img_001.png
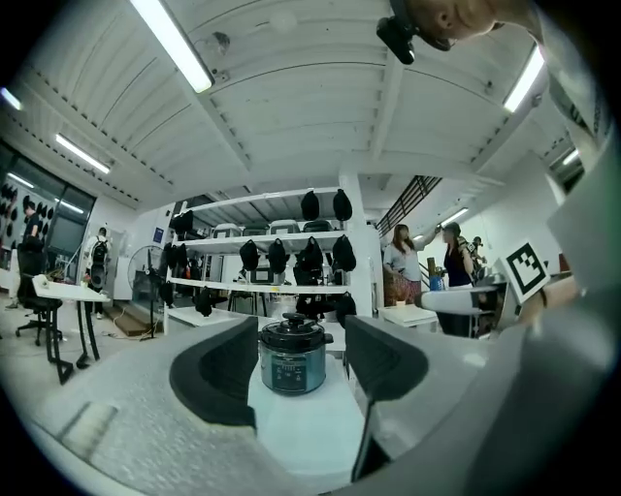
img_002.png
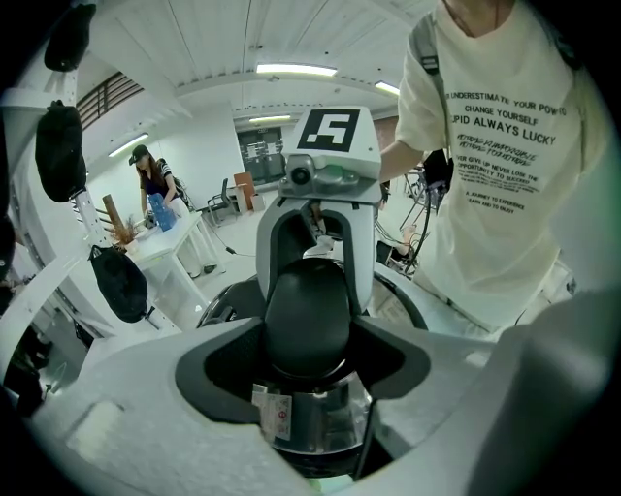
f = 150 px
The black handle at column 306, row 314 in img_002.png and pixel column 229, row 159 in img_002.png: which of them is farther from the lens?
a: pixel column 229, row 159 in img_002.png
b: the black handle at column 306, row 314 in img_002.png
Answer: a
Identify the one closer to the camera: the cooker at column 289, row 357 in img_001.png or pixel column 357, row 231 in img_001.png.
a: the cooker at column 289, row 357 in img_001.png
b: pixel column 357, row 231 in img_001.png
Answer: a
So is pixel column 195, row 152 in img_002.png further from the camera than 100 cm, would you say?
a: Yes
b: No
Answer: a
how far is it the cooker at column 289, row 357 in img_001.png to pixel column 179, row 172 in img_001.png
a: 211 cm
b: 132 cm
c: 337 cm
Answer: c
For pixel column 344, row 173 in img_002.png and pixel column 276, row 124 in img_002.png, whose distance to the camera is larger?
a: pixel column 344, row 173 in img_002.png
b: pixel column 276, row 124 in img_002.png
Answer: b
